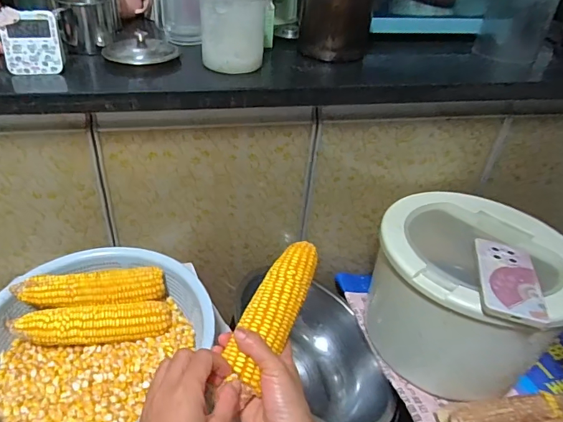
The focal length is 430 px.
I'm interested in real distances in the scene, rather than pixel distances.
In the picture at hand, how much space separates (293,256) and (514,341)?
341 mm

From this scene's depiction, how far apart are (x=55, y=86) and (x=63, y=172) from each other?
4.96 inches

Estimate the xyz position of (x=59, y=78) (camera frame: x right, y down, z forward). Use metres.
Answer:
(-0.317, -0.190, 0.578)

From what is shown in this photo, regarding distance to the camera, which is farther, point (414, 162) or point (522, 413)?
point (414, 162)

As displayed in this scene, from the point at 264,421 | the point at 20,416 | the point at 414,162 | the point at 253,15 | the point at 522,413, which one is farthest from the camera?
the point at 414,162

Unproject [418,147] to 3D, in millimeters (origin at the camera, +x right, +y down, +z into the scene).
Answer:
(234, -110, 751)

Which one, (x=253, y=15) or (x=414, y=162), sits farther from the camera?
(x=414, y=162)

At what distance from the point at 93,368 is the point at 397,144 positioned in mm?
573

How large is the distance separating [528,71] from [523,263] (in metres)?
0.351

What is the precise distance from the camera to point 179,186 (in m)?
0.694

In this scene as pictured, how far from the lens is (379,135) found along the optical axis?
0.720m

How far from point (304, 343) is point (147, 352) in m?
0.347

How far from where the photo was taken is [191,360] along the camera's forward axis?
38.5 centimetres

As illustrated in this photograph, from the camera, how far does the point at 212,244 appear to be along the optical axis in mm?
783

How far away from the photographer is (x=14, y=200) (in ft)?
2.084

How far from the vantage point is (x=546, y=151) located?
0.816 meters

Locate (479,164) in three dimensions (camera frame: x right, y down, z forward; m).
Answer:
(0.356, -0.087, 0.803)

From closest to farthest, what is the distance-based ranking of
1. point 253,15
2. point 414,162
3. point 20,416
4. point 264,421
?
point 264,421 < point 20,416 < point 253,15 < point 414,162

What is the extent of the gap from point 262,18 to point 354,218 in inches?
15.83

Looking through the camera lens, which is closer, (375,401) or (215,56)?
(215,56)

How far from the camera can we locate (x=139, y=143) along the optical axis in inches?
24.87

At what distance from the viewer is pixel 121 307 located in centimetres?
55.9

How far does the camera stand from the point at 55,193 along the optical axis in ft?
2.098
